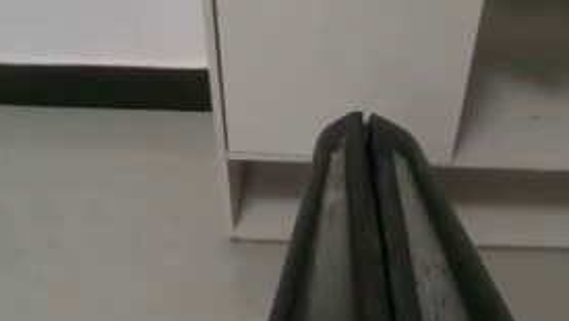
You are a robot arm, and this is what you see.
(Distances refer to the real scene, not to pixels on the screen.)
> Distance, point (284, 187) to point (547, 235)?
12.0 in.
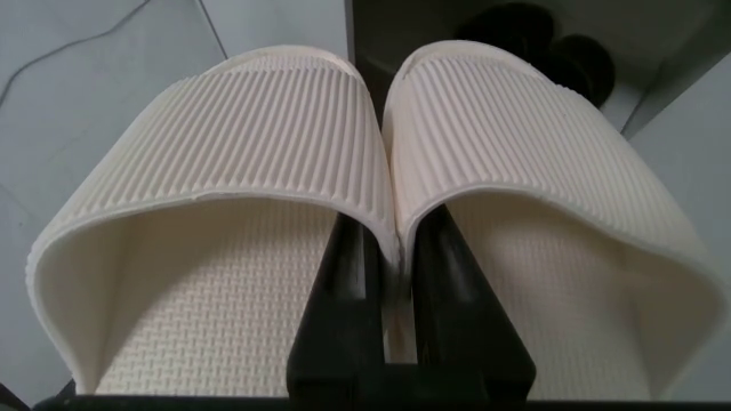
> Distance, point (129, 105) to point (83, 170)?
7.2 in.
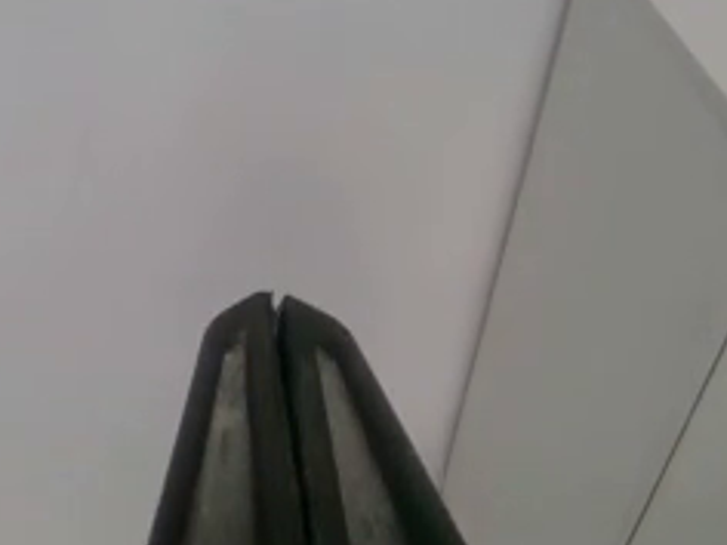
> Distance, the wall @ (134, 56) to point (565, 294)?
10.8 in.
